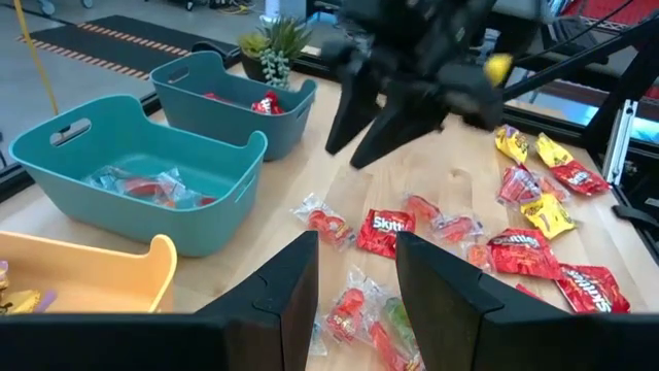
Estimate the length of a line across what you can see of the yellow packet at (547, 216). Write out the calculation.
Real span ≈ 4.9 cm
Opposite edges: (535, 201), (560, 232)
Span in pixels = √((560 - 535)² + (232 - 201)²) = 40 px
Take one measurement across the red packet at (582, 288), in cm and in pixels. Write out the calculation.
Real span ≈ 6.1 cm
Opposite edges: (560, 288), (618, 288)
Span in pixels = 618 - 560 = 58 px
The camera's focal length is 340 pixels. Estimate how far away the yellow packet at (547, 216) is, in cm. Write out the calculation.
Distance = focal length × real span / span in pixels = 340 × 4.9 / 40 = 41.7 cm
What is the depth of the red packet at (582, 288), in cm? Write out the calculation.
Distance = focal length × real span / span in pixels = 340 × 6.1 / 58 = 35.8 cm
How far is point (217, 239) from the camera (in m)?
0.314
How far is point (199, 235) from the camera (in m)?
0.292
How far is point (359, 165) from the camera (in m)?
0.269
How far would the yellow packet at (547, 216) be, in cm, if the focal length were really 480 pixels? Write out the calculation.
Distance = focal length × real span / span in pixels = 480 × 4.9 / 40 = 58.8 cm
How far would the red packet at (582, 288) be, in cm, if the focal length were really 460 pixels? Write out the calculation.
Distance = focal length × real span / span in pixels = 460 × 6.1 / 58 = 48.4 cm
